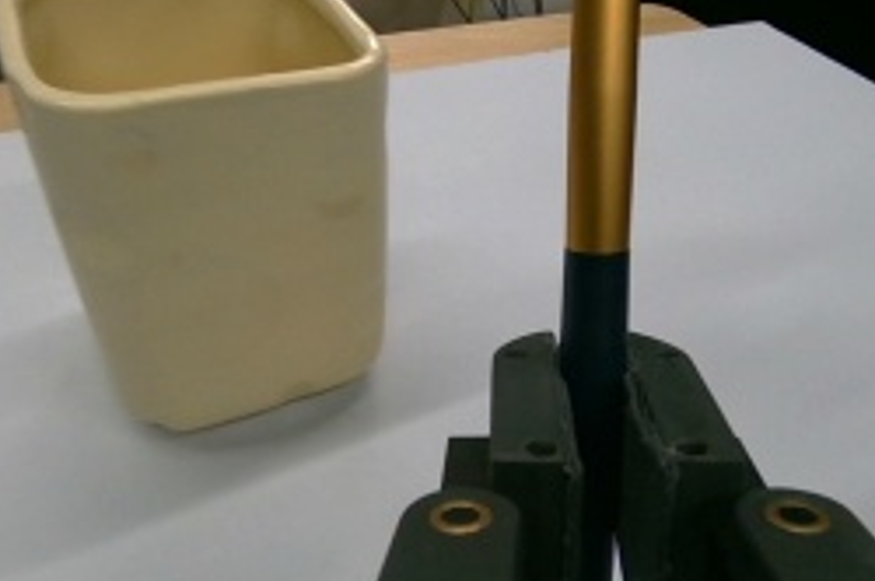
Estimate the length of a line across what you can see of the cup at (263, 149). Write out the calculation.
Physical size: about 7.9 cm
Edges: (53, 220), (382, 110)
Size in the image = sqrt((382 - 53)^2 + (220 - 110)^2) = 347 px
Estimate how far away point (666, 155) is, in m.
0.392
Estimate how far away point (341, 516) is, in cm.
21.5
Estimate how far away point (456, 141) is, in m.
0.376
